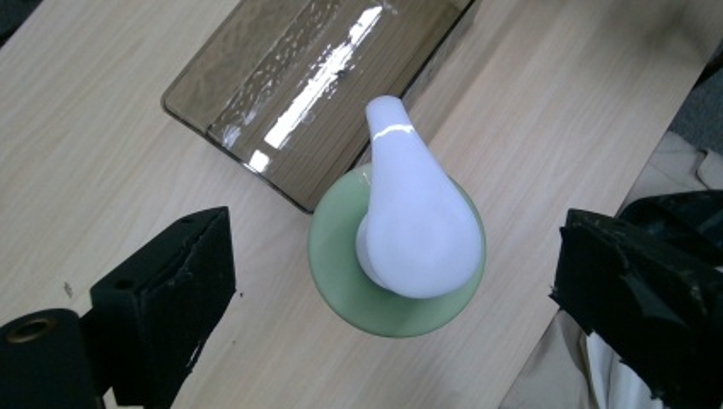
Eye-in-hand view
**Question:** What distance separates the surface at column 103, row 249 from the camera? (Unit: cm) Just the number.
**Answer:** 34.8

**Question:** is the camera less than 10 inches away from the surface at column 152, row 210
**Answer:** no

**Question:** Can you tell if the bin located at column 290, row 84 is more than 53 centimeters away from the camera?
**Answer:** no

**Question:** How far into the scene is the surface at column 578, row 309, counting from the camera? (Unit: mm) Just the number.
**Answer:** 85

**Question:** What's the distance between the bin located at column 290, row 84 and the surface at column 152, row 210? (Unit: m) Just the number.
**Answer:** 0.180

